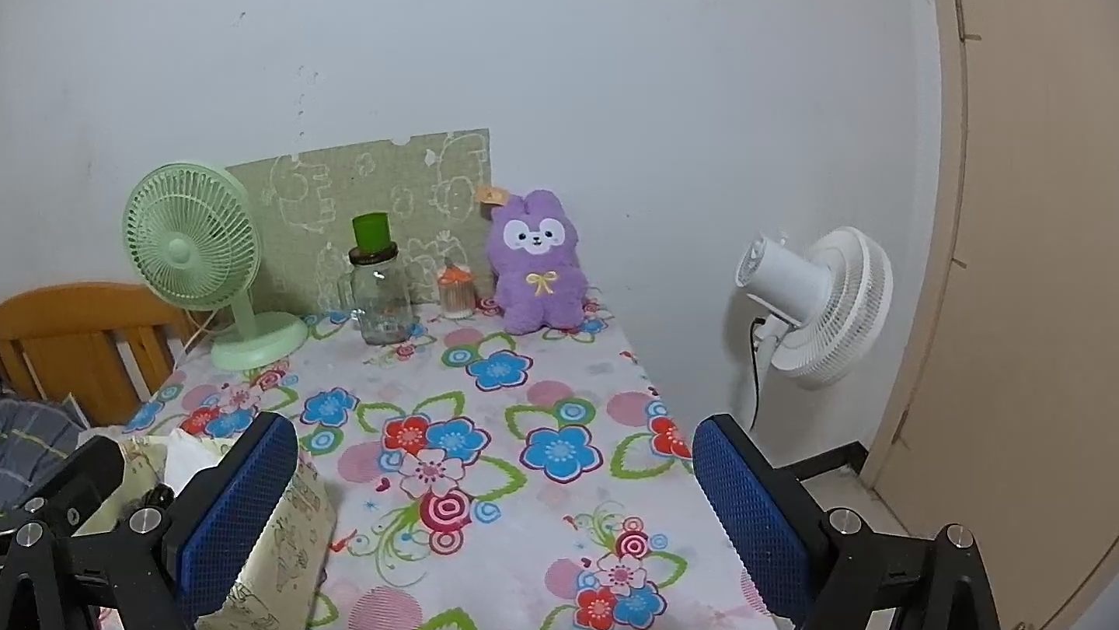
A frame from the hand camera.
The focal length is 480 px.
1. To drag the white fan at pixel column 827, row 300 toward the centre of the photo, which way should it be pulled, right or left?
Left.
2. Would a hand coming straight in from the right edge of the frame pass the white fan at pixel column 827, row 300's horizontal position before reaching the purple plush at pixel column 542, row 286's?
Yes.
